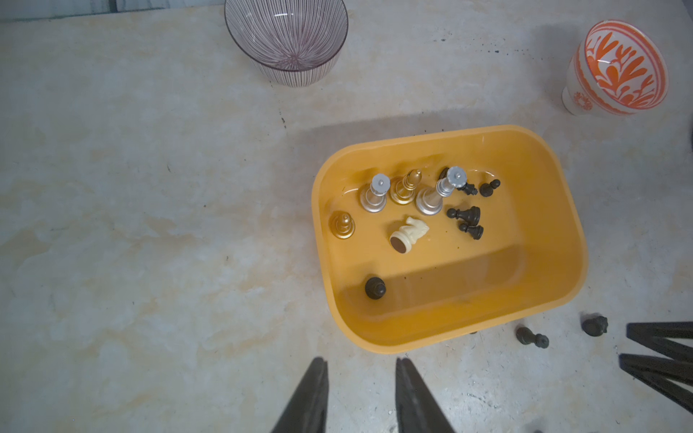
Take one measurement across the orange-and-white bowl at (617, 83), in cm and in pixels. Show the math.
True size: about 11.7 cm
Edges: (614, 114), (616, 20)
Apparent size = sqrt((616 - 614)^2 + (114 - 20)^2) = 94 px
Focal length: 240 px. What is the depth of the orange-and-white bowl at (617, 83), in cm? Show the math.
Distance from the camera = focal length * true size / apparent size = 240 * 11.7 / 94 = 29.9 cm
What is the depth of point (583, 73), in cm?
28.1
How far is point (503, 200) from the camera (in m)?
0.29
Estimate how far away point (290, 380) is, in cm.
22.6
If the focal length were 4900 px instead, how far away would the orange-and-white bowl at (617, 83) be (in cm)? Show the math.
Distance from the camera = focal length * true size / apparent size = 4900 * 11.7 / 94 = 609.9 cm
